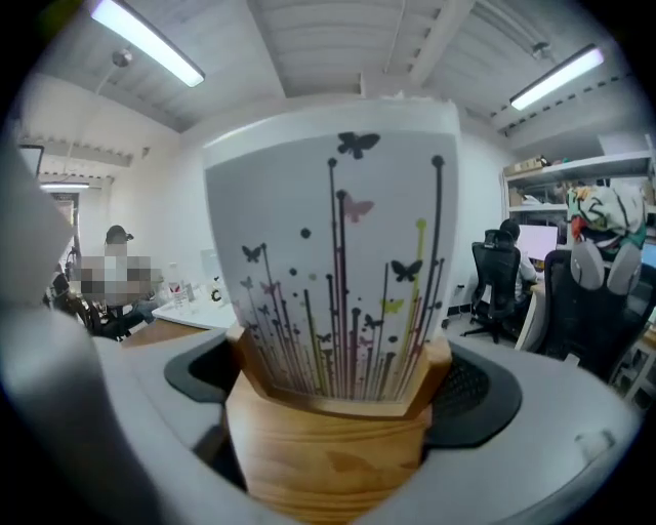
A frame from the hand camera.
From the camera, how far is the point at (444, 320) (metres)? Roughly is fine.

1.60 m

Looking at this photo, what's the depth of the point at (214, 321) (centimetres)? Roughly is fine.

49 cm

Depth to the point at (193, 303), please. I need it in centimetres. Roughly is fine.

62 cm

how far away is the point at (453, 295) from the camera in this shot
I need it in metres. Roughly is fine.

1.54 m

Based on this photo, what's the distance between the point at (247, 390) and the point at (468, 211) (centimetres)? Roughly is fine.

226 cm

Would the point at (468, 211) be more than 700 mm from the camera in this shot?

yep

